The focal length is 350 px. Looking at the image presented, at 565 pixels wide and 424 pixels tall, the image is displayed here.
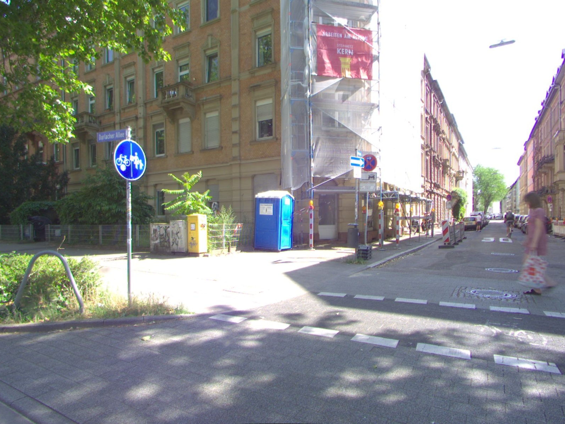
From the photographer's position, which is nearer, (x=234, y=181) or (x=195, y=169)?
(x=234, y=181)

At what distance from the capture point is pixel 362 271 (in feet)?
30.8

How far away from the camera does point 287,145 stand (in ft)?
48.2

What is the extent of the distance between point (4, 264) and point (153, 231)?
624 centimetres

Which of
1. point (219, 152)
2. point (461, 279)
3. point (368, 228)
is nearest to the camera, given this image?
point (461, 279)

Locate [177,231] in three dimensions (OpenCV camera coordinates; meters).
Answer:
(-3.53, 0.63, 11.64)

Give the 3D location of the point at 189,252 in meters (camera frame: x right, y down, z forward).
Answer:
(-3.11, 1.30, 11.49)

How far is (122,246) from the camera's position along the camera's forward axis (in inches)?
553

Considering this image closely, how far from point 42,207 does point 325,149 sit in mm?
17028

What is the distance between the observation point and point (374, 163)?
39.3ft

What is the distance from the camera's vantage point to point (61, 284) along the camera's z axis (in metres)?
5.46

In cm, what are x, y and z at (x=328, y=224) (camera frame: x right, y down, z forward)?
(231, 61, 1744)

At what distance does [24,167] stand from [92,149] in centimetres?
511

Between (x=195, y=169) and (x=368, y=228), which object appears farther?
(x=195, y=169)

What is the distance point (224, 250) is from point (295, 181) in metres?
5.81

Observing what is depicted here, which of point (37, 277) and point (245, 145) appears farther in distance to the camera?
point (245, 145)

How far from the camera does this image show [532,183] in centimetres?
6579

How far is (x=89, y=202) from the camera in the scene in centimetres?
1506

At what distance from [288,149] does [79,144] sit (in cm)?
2047

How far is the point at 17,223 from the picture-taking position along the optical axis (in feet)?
65.6

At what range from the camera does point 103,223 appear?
52.3ft

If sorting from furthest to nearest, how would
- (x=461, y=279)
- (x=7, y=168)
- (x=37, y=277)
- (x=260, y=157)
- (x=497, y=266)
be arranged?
(x=7, y=168) > (x=260, y=157) > (x=497, y=266) > (x=461, y=279) > (x=37, y=277)

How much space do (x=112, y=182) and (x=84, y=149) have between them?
46.7 ft
